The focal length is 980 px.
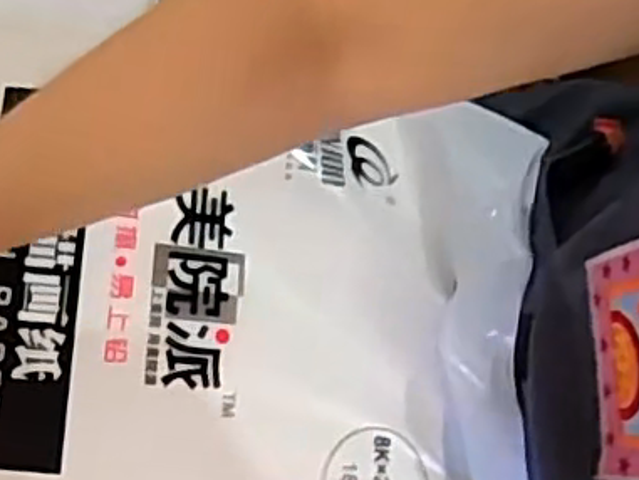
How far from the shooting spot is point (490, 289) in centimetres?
52.6

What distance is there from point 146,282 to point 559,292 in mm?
206

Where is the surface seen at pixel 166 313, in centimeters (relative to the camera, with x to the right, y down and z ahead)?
(-8.0, 3.8, 50.3)

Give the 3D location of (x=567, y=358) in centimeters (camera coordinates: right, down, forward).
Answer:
(9.6, 4.7, 40.0)

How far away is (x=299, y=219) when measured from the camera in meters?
0.54

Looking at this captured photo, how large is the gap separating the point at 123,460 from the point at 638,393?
0.25 metres

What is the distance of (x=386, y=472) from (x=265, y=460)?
2.48 inches

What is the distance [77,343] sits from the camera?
1.612ft

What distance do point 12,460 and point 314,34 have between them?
0.26m

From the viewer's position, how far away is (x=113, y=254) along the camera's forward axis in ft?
1.66

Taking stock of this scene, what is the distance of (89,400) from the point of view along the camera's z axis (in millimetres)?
484

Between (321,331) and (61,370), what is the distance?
137 millimetres

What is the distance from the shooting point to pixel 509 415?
20.29 inches

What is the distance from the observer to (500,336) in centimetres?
52.2

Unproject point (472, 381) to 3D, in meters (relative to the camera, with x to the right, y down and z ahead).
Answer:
(0.078, 0.074, 0.520)

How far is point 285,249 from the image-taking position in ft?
1.74

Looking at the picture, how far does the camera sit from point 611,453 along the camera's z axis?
0.36 m
